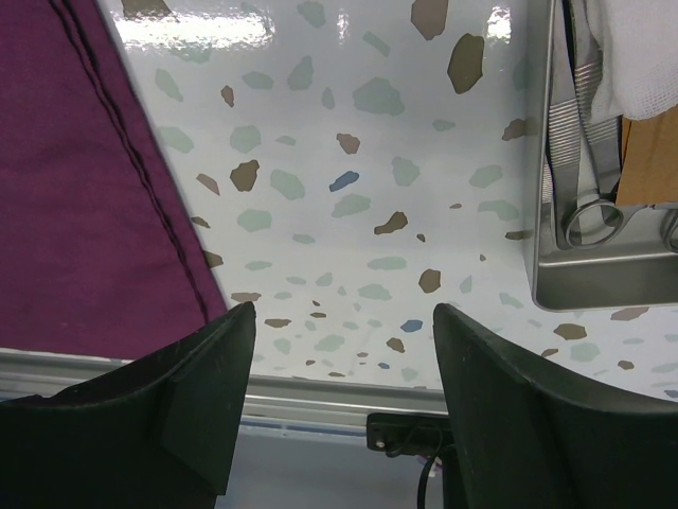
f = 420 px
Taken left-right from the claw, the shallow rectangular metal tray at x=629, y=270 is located 14 centimeters right.
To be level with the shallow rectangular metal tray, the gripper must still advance 4 centimeters.
